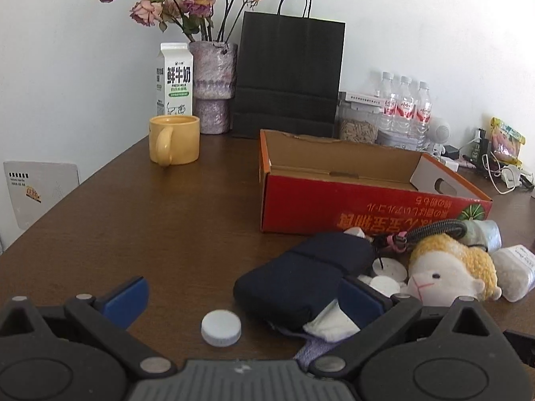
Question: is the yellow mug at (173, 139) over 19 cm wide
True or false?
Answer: false

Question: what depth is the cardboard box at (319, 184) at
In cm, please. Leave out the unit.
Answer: 30

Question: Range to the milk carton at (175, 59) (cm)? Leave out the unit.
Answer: 60

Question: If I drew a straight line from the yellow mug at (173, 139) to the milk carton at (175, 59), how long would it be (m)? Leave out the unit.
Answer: 0.25

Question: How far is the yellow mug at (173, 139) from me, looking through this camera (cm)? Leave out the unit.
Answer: 49

